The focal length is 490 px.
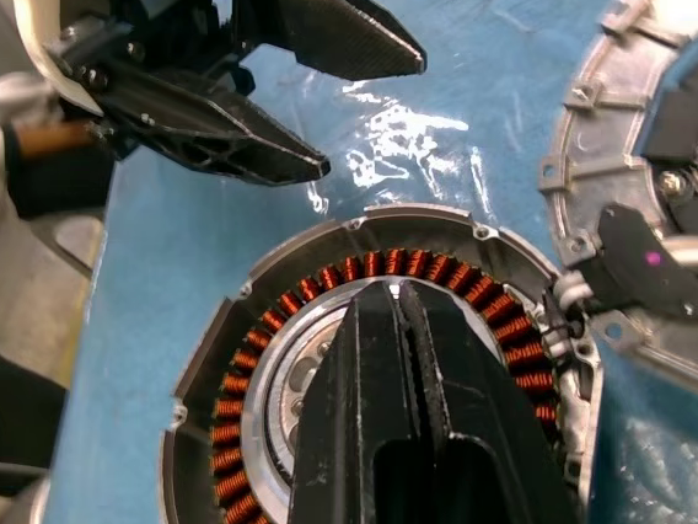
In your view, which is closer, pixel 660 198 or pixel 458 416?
pixel 458 416

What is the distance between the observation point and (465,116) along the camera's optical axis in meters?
0.196

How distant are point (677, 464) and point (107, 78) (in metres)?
0.175

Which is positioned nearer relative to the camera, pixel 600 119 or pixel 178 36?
pixel 600 119

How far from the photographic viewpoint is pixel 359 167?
205 mm

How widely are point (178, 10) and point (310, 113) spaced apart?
97 millimetres

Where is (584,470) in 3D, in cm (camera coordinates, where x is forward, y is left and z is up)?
(8.9, -4.2, -3.8)

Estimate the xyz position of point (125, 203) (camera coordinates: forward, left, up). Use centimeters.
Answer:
(27.5, 12.7, 3.3)

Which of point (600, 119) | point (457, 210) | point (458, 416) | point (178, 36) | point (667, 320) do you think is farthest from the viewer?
point (178, 36)

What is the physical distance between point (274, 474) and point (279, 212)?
0.390ft

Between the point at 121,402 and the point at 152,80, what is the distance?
0.122 m

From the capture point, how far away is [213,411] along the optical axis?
130mm

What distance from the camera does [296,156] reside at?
120 mm

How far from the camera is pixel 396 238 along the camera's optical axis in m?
0.135

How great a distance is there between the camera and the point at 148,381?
0.187 metres

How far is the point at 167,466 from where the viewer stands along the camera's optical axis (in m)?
0.119

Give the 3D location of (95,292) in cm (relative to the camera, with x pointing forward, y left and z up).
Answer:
(23.9, 12.5, -1.5)

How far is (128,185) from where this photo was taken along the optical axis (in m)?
0.291

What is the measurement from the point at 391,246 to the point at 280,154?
4.0 cm

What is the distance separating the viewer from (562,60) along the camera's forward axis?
7.50 inches

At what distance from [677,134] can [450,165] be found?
0.094 m

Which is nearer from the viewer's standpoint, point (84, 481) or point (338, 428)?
point (338, 428)

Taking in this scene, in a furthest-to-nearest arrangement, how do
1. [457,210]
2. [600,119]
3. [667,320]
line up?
[457,210], [600,119], [667,320]
